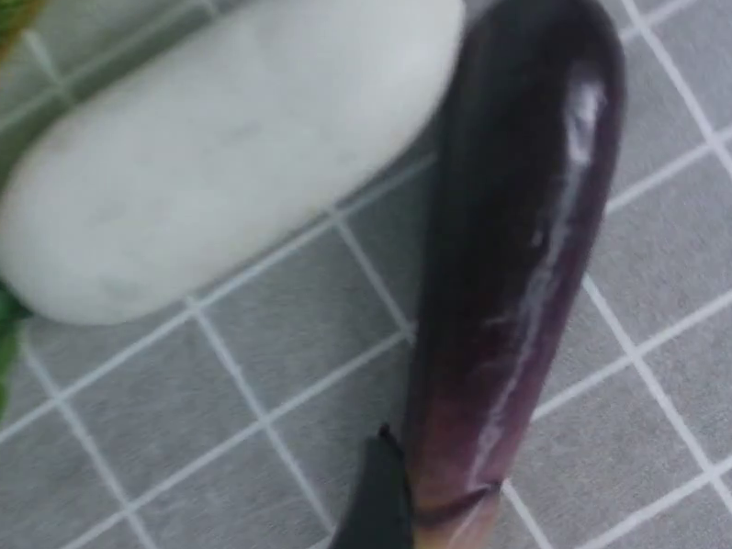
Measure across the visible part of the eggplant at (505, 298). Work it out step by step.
Actual span ≈ 3.7 cm
Edge pixels: (422, 286), (571, 308)
Apparent span = √((571 - 422)² + (308 - 286)²) = 151 px
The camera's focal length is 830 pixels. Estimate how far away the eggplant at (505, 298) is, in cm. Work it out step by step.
Distance = focal length · actual span / apparent span = 830 · 3.7 / 151 = 20.3 cm
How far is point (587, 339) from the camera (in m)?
0.23
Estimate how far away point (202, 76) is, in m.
0.20
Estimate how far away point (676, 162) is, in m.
0.23
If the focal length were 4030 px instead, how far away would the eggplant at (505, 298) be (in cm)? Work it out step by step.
Distance = focal length · actual span / apparent span = 4030 · 3.7 / 151 = 98.7 cm
